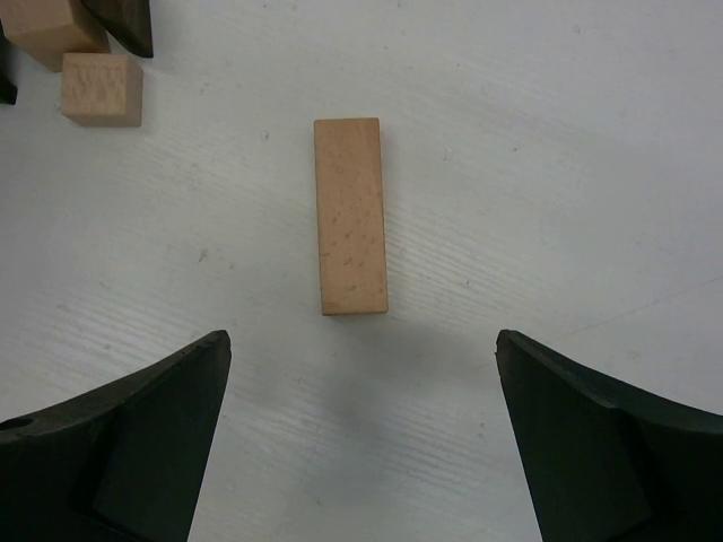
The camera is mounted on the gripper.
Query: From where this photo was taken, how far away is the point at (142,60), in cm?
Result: It's roughly 21.3 cm from the lens.
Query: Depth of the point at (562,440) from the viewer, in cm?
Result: The camera is 10.1 cm from the point at (562,440).
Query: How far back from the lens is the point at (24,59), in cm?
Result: I'd estimate 21.1 cm.
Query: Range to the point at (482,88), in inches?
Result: The camera is 8.5 in from the point at (482,88).
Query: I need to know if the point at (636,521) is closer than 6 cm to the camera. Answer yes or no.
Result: No
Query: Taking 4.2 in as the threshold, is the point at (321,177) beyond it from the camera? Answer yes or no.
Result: Yes
